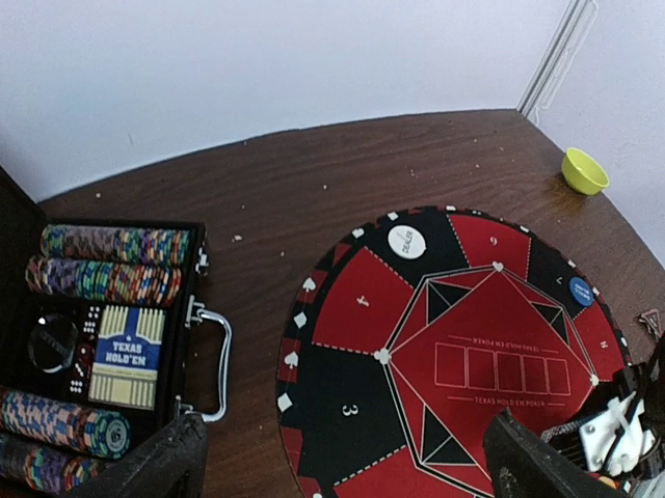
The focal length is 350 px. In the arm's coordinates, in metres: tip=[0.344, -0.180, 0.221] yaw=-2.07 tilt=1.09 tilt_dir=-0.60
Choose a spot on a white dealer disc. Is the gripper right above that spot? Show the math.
White dealer disc: pixel (405, 243)
Going straight down, the gripper lands at: (300, 468)
Error right in the image ≈ 0.110 m
Error up in the image ≈ 0.252 m
Image right, in the arm's axes = (cos(yaw), sin(yaw)) = (cos(-2.07), sin(-2.07)) = (-0.479, -0.878)
Image up, in the arm's axes = (-sin(yaw), cos(yaw)) = (0.878, -0.479)
Move = error right * image right + error up * image up = 0.110 * (-0.479, -0.878) + 0.252 * (0.878, -0.479) = (0.169, -0.217) m
Goal = tip + move = (0.344, -0.180) + (0.169, -0.217) = (0.513, -0.397) m
Distance to move = sqrt(0.169^2 + (-0.217)^2) = 0.275 m
Lined up (within 0.02 m)? 0.275 >= 0.02, so no
